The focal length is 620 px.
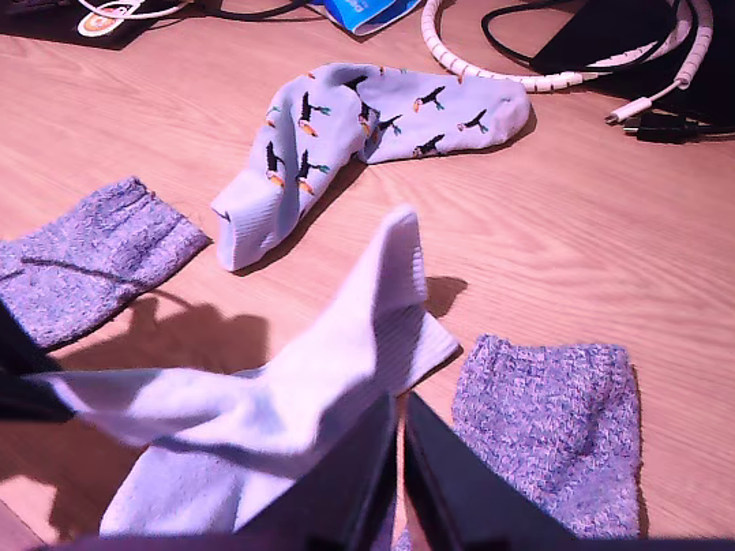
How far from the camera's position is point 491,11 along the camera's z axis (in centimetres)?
54.2

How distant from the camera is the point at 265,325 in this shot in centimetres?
36.7

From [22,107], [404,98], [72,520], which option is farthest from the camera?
[22,107]

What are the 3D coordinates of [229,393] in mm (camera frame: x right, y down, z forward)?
(-68, 59, 308)

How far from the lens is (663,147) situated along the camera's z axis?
41.1 centimetres

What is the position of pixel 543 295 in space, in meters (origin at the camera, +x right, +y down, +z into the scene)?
(0.101, 0.011, 0.351)

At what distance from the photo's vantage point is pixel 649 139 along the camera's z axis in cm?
41.6

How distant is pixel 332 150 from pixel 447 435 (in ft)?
1.087

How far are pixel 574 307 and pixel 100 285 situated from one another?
0.286 meters

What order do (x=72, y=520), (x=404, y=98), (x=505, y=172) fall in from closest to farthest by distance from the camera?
(x=72, y=520) < (x=505, y=172) < (x=404, y=98)

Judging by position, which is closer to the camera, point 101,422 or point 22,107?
point 101,422

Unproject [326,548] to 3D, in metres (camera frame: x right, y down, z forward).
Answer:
(-0.004, 0.028, 0.063)

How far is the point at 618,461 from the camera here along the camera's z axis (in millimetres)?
272

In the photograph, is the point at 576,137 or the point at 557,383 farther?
the point at 576,137

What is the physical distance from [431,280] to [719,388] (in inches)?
6.34

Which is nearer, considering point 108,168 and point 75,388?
point 75,388

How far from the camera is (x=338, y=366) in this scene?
32.3 cm

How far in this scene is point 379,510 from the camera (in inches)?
3.82

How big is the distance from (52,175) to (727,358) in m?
0.474

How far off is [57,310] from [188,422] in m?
0.150

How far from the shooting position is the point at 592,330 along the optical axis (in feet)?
1.089

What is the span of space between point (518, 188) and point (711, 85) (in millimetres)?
160

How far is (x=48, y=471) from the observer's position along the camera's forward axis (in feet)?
1.075
